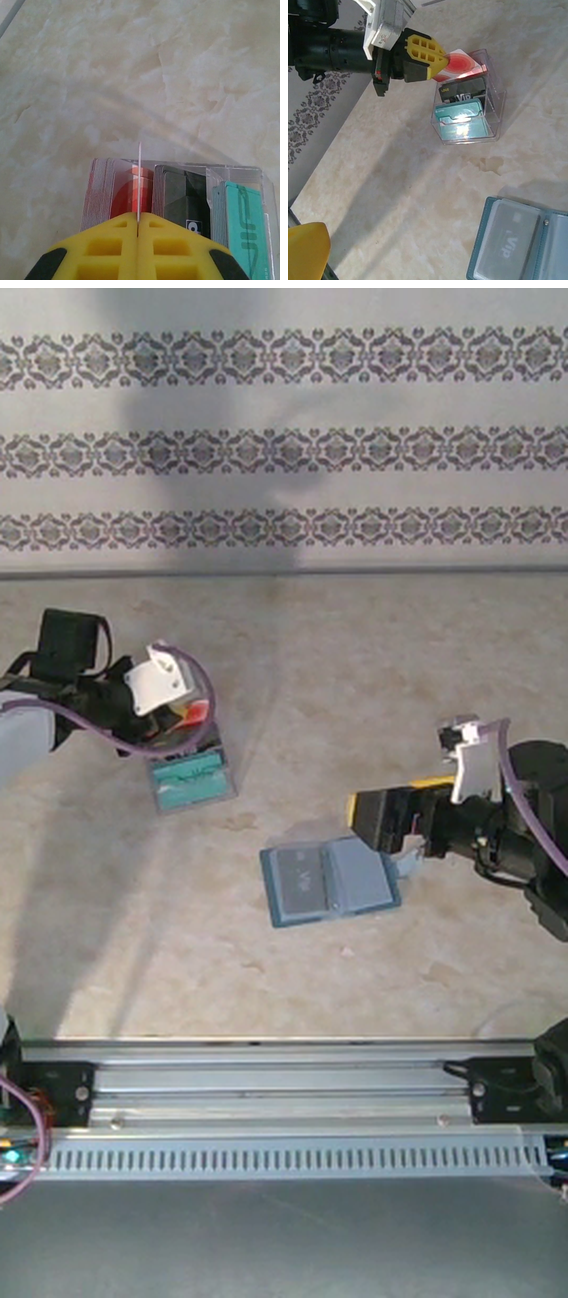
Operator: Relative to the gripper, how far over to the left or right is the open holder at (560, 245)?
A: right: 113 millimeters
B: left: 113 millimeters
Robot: A
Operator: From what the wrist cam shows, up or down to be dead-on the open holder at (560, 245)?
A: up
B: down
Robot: B
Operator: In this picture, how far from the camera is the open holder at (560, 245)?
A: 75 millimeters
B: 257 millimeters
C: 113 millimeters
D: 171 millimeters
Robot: B
